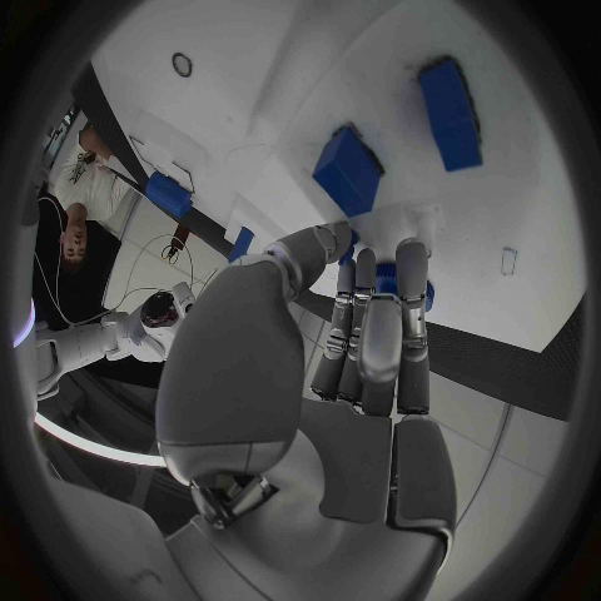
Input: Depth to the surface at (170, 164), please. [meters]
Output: Roughly 0.091 meters from the viewpoint.
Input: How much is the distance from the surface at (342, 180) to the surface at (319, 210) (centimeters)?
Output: ~5.5 centimeters
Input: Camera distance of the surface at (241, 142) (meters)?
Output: About 0.078 meters from the camera.
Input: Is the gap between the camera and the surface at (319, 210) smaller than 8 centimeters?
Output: No
